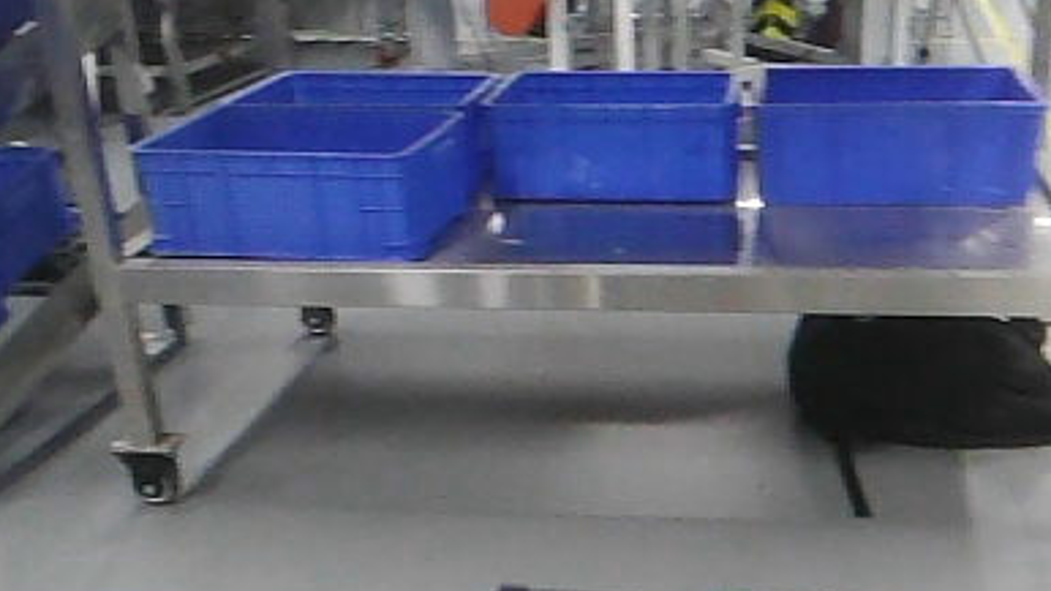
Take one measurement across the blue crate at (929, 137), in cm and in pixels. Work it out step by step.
Real span ≈ 43.3 cm
Edge pixels: (761, 137), (1041, 137)
Span in the image = 1041 − 761 = 280 px
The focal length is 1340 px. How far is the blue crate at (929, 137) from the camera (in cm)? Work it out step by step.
Depth = focal length × real span / span in the image = 1340 × 43.3 / 280 = 207.2 cm
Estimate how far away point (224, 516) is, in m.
2.026
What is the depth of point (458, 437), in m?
2.246
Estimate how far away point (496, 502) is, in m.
2.043
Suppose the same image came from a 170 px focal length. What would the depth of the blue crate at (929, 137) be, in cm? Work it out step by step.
Depth = focal length × real span / span in the image = 170 × 43.3 / 280 = 26.3 cm
